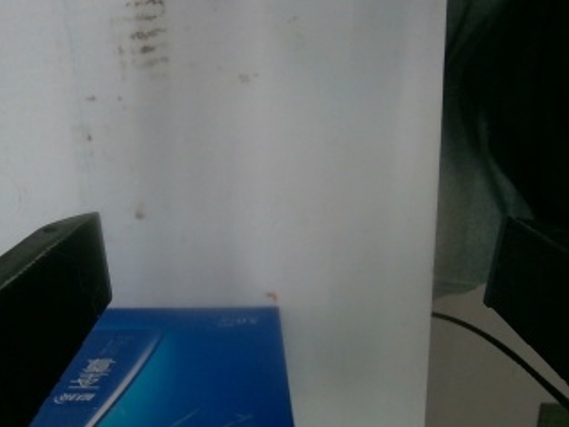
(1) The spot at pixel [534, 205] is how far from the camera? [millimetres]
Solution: 412 mm
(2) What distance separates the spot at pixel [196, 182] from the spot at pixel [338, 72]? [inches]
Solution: 5.8 in
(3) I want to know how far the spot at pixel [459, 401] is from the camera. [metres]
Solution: 1.041 m
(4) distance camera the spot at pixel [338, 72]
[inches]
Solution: 12.4 in
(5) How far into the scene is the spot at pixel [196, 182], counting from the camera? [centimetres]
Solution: 32.3 cm
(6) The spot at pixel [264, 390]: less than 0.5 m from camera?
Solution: yes
